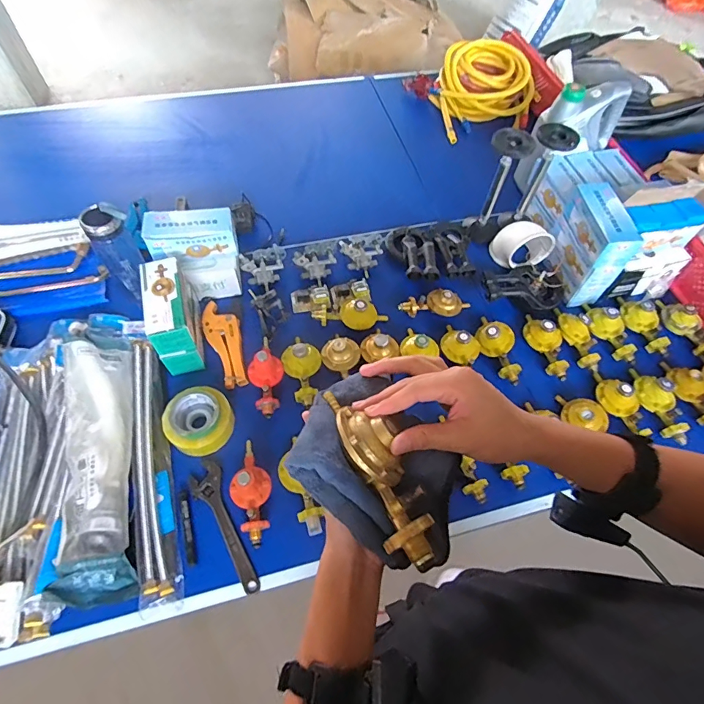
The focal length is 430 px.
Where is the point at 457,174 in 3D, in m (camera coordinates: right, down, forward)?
(0.336, -0.564, 1.371)

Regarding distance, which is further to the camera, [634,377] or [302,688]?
[634,377]

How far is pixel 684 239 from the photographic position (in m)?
1.02

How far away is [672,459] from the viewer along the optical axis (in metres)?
0.40

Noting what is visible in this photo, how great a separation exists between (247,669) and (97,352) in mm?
1146

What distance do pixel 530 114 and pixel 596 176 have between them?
19.40 inches

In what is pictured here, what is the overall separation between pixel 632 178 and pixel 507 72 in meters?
0.67

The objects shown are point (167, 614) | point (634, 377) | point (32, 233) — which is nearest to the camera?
point (167, 614)

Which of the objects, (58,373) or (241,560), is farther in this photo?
(58,373)

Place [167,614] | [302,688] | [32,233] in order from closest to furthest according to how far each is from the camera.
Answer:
[302,688], [167,614], [32,233]

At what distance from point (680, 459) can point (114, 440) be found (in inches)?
33.67

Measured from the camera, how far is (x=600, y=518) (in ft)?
1.36

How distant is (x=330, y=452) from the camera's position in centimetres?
37.5

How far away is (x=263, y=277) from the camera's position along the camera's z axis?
3.454 feet

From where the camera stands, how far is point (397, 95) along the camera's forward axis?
5.050 ft

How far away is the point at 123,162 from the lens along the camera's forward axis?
1339 mm

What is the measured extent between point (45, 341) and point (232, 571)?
2.165ft

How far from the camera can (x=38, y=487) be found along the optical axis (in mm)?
765

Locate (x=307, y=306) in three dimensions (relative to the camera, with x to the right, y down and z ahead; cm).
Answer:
(-10.5, -10.7, 102.5)

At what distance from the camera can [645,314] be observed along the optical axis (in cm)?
101.8

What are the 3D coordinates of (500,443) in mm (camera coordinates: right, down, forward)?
(131, 81, 383)

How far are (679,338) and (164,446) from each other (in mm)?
1189

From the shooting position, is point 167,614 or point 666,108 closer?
point 167,614
